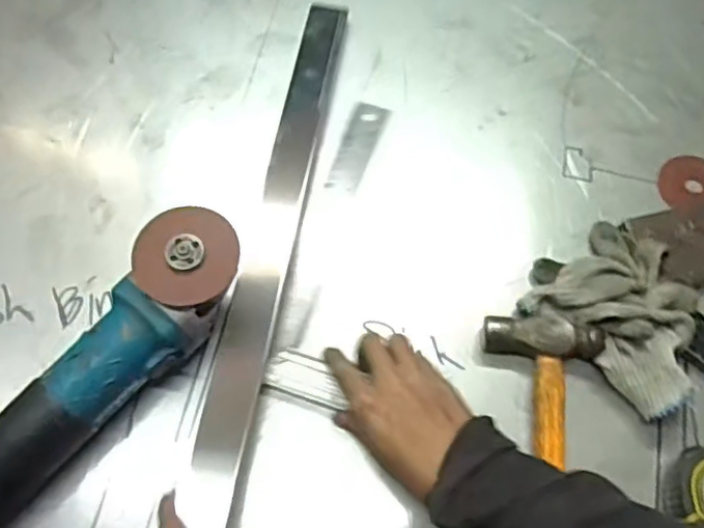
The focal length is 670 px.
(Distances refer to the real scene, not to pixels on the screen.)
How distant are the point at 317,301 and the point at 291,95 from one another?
0.202m

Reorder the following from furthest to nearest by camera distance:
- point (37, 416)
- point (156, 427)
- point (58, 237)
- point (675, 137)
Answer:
point (675, 137) → point (58, 237) → point (156, 427) → point (37, 416)

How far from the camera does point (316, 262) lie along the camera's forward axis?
611 mm

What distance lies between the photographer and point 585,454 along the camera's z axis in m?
0.523

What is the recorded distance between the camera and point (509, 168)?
2.142 ft

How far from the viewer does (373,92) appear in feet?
2.226

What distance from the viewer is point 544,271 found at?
0.593 meters

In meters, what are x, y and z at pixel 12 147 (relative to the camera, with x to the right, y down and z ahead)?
(-0.323, -0.110, 0.644)

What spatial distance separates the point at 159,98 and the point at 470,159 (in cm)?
31.2

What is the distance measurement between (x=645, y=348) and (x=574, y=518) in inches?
7.51

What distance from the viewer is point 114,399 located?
0.506 meters

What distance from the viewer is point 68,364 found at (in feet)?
1.624

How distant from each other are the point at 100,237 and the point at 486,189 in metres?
0.363

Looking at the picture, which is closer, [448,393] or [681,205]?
[448,393]

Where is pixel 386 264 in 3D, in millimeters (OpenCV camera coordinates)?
(32, 0, 615)

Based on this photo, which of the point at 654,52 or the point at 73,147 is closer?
the point at 73,147

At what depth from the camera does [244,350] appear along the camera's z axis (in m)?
0.538

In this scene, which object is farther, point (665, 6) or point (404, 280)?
point (665, 6)

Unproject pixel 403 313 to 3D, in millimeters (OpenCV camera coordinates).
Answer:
(46, 44, 589)

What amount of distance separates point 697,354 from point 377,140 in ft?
1.147

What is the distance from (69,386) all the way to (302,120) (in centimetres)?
31.2

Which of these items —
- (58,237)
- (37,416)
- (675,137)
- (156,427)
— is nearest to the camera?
(37,416)

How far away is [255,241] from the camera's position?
57.9 cm
